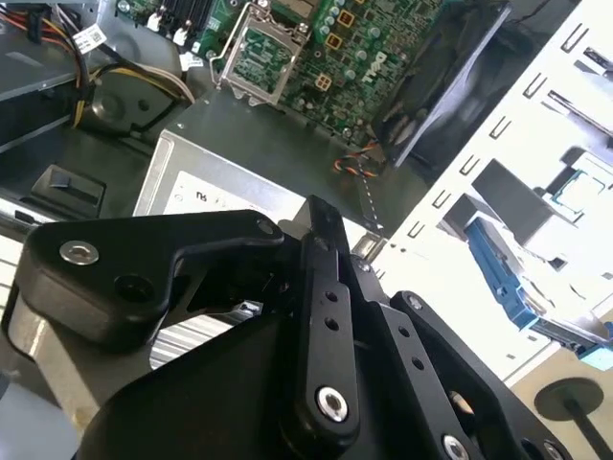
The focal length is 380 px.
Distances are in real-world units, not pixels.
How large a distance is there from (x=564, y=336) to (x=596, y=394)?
83.88 inches

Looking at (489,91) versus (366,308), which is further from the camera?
(489,91)

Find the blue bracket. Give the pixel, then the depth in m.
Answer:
(504, 273), 0.299 m

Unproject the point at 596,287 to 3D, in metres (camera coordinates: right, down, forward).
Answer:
(0.351, 0.070, 0.453)

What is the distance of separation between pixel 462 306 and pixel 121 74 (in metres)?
0.448

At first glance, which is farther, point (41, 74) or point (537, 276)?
point (537, 276)

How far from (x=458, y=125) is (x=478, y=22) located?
0.171 ft

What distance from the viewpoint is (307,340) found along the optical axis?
2.89 inches

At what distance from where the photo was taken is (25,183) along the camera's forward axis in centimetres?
23.3

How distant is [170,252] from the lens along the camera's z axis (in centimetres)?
8.3

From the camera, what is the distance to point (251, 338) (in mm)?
78

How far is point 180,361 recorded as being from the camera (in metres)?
0.066

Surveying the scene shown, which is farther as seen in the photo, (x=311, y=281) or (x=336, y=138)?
(x=336, y=138)

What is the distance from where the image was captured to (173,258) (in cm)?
8.2

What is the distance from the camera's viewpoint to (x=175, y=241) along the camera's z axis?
0.086 m

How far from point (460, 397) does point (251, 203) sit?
15.9 centimetres

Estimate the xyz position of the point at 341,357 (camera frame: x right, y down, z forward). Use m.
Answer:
(0.007, 0.025, 0.073)

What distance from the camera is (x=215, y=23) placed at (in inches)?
11.81
